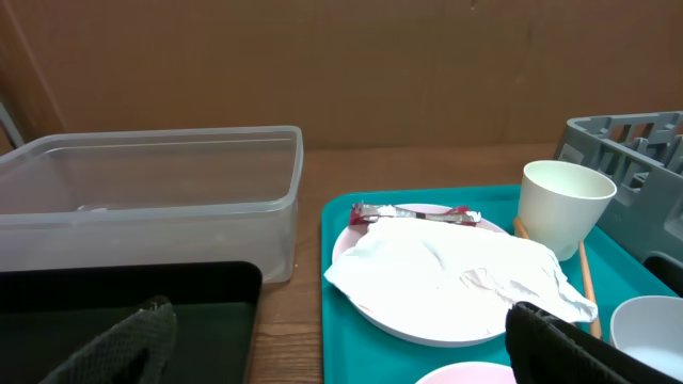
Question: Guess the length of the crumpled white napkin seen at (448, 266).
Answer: ~20.8 centimeters

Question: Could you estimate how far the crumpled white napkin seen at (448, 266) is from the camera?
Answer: ~29.6 centimeters

